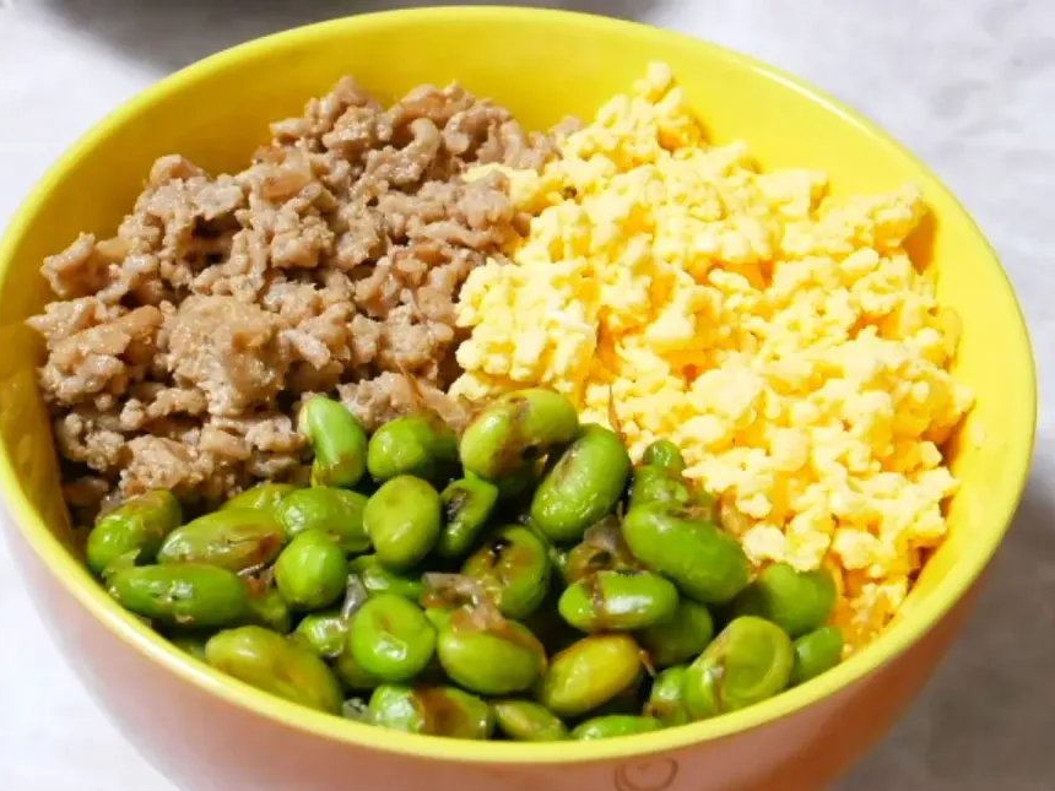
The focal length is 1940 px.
> Please report the distance between the lens and the brown minced meat located at <276, 293>. (in cm)
25.2 centimeters
> check: width of the yellow scrambled egg located at <736, 339> < 8 centimeters? Reply YES or NO.
YES
> Which is of larger size, the green edamame bean located at <182, 594> or the food in bowl located at <526, 418>?
the food in bowl
